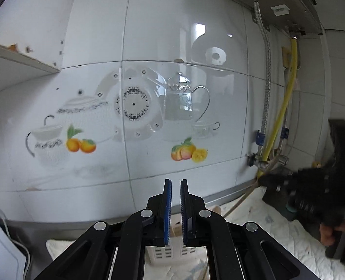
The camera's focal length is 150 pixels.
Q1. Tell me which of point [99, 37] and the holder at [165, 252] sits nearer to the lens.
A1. point [99, 37]

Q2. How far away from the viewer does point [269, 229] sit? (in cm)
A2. 36.7

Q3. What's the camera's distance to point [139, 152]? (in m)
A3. 0.312

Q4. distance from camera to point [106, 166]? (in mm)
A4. 293

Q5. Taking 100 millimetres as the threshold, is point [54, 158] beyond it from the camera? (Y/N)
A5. Y

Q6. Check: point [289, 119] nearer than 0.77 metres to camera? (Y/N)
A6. Y

